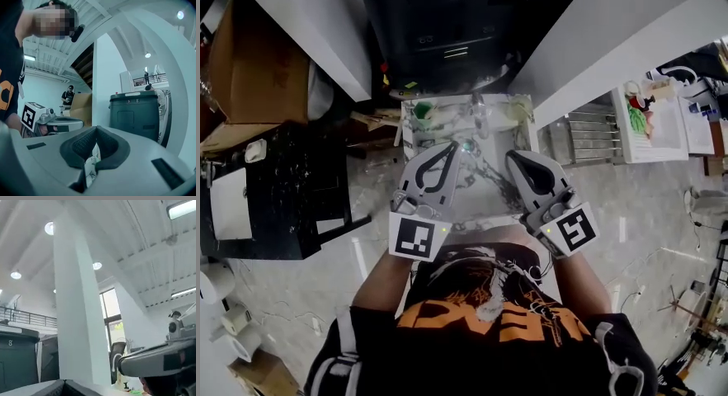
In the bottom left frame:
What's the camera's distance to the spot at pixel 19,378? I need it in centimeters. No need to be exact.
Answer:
Roughly 38 cm from the viewpoint.
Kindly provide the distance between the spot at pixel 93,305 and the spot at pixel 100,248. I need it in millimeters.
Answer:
Best guess: 1520 mm.
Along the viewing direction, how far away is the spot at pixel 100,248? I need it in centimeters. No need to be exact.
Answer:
Roughly 194 cm from the viewpoint.
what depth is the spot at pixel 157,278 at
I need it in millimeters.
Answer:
Maybe 3549 mm.
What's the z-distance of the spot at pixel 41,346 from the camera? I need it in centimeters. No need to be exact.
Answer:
That's 91 cm.
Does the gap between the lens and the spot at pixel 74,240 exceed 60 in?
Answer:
No.
